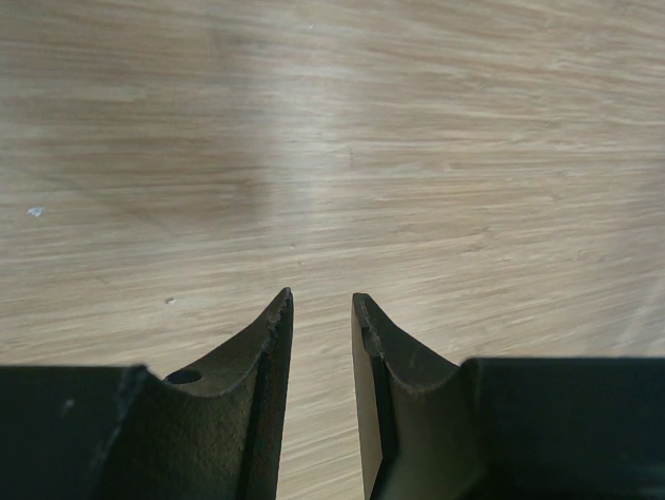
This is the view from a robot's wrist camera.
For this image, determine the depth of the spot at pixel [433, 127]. Approximately 186 millimetres.
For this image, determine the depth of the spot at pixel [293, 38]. Approximately 142 millimetres.
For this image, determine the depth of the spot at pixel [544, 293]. Approximately 306 millimetres.
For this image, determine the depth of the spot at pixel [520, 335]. Approximately 324 millimetres.
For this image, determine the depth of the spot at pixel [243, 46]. Approximately 137 millimetres.
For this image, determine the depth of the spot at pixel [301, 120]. Approximately 159 millimetres.
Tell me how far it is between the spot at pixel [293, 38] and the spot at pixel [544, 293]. It comes to 259 millimetres.
